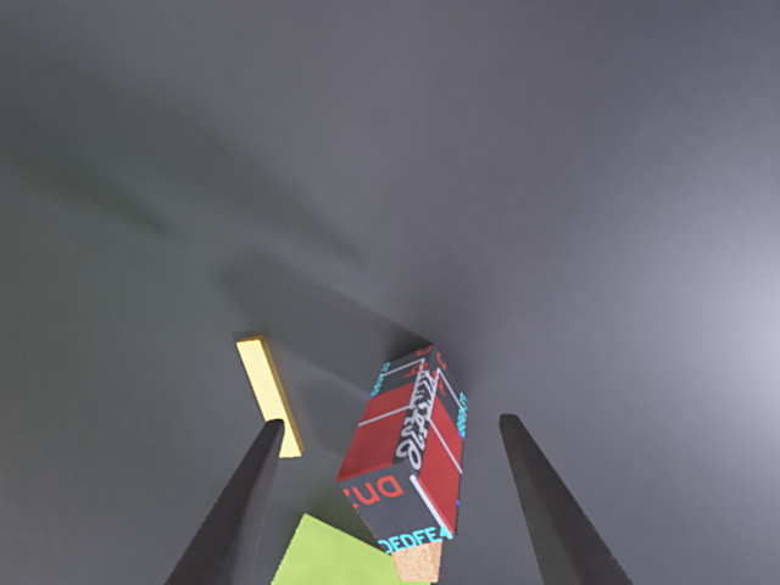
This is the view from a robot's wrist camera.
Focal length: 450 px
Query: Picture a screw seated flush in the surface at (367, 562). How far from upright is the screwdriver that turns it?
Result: Around 90°.
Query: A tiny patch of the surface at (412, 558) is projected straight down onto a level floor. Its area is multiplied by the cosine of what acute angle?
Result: Around 0°.
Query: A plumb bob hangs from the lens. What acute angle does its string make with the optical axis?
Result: Around 24°.
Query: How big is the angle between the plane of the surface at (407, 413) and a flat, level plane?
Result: Around 90°.
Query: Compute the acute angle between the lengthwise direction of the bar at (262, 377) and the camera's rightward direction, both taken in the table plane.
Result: Around 76°.
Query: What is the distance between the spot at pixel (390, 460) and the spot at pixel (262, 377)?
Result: Around 11.1 cm.
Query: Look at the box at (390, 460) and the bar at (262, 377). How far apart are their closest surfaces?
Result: Around 5.9 cm.
